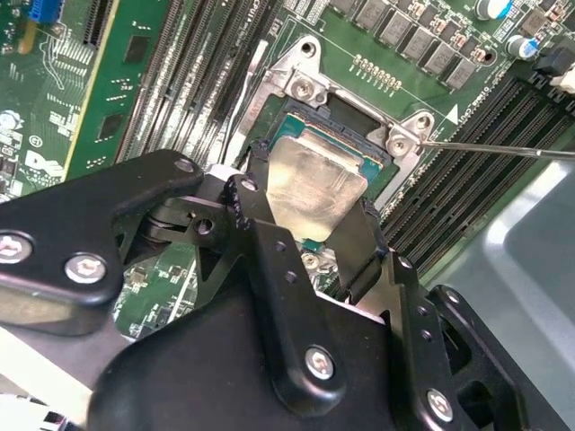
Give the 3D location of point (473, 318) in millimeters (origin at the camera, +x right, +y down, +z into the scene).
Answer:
(57, 32, 108)

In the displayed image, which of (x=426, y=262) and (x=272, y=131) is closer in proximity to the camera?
(x=272, y=131)

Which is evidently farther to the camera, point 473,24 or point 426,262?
point 426,262

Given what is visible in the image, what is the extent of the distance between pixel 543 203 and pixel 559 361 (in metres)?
0.069

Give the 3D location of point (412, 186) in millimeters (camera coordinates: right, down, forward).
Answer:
(58, -13, 162)

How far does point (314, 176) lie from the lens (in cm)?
14.4

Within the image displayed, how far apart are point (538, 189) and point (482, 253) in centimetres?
3.9

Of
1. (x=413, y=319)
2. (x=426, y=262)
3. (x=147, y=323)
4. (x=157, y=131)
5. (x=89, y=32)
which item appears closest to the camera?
(x=413, y=319)

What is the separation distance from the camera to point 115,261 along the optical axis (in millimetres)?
65

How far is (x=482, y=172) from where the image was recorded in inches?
6.20

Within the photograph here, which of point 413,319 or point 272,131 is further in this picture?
point 272,131

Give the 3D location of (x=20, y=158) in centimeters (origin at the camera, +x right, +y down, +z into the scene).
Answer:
(-11.6, -2.4, 15.4)

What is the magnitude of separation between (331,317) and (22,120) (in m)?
0.148

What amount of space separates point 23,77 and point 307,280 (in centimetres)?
13.8

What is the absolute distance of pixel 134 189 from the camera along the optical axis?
0.085 meters

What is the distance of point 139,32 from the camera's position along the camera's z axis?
11.3 cm

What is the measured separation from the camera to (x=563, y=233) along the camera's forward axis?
145mm

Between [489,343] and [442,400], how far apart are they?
1.60 inches

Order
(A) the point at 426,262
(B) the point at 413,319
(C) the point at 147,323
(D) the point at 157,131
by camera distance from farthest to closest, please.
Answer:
(C) the point at 147,323, (A) the point at 426,262, (D) the point at 157,131, (B) the point at 413,319

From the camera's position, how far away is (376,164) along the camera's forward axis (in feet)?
0.486

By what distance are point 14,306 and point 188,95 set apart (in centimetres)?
10.5

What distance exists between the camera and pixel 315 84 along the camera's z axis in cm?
13.4

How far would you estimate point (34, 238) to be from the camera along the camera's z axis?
0.060 metres
